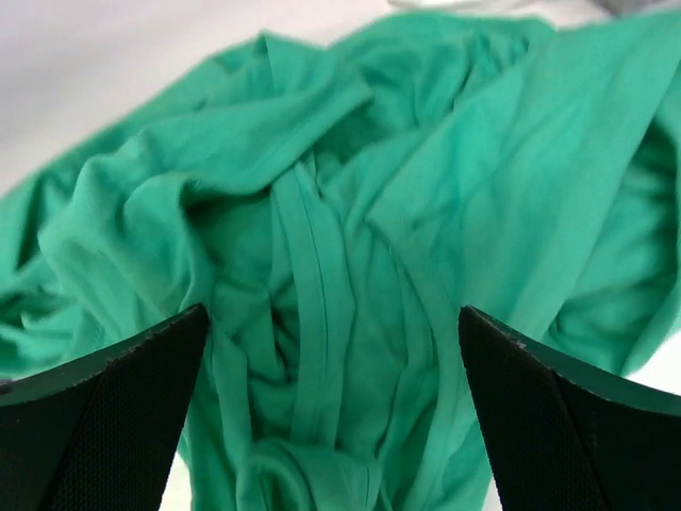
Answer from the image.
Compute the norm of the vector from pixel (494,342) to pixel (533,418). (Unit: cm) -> 2.7 cm
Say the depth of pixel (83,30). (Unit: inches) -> 9.1 in
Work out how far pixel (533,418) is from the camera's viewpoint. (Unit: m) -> 0.096 m
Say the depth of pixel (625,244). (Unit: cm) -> 15.5 cm
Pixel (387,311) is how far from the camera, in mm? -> 167 mm
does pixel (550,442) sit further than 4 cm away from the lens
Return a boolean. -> True
